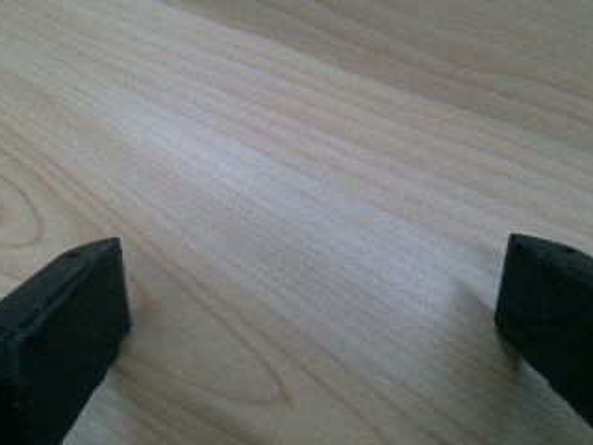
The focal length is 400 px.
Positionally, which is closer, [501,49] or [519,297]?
[519,297]

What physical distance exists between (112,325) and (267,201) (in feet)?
0.17

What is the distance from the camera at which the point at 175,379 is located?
0.299 feet

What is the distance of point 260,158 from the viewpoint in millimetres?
120

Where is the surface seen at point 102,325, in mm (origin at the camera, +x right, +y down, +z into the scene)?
(-36, 19, 72)

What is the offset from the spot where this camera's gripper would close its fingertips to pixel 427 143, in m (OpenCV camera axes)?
(0.036, -0.031, 0.013)

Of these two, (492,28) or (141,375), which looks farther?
(492,28)

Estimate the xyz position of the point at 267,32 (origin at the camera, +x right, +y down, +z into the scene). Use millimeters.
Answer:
(-11, -69, 145)

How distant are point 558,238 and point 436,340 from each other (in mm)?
47

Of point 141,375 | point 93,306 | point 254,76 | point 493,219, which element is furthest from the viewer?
point 254,76

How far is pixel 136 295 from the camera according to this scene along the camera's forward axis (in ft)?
0.33

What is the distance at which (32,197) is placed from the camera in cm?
11.0

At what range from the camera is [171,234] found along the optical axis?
4.23 inches

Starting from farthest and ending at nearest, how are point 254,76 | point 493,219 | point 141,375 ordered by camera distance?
1. point 254,76
2. point 493,219
3. point 141,375

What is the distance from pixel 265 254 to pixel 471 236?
56 mm

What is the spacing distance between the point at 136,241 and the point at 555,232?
11.4 cm

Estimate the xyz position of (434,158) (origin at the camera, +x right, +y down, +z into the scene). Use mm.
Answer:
(41, -19, 123)

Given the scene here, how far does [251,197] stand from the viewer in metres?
0.11

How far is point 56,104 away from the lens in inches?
4.96

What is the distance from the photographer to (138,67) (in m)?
0.14

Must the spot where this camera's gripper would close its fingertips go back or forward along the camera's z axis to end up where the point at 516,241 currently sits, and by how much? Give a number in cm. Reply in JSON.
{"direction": "back", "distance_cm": 3.1}

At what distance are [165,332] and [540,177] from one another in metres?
0.11

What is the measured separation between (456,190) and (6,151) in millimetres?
134

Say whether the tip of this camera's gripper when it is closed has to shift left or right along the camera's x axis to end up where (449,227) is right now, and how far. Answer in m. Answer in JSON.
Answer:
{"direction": "right", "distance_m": 0.039}

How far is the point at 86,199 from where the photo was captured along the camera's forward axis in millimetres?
111

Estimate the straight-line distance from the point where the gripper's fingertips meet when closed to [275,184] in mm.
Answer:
20
